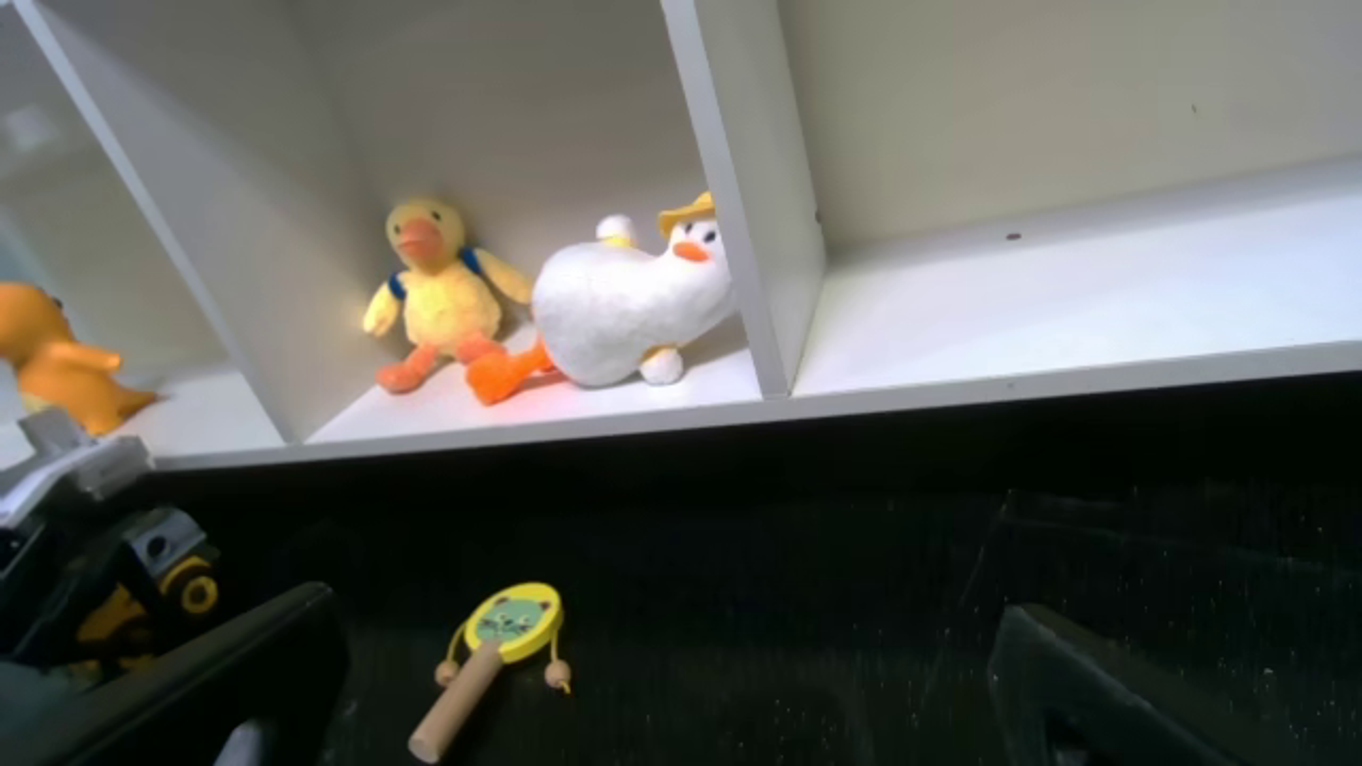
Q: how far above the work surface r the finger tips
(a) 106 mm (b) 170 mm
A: b
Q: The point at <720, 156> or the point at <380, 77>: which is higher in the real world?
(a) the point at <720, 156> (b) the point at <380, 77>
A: b
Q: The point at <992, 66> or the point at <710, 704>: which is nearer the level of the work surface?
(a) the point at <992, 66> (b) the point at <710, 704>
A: b
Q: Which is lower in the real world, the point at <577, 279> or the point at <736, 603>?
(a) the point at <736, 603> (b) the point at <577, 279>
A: a
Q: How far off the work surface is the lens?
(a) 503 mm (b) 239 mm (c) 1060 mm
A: b
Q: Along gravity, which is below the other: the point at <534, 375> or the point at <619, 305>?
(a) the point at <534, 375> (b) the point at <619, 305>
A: a
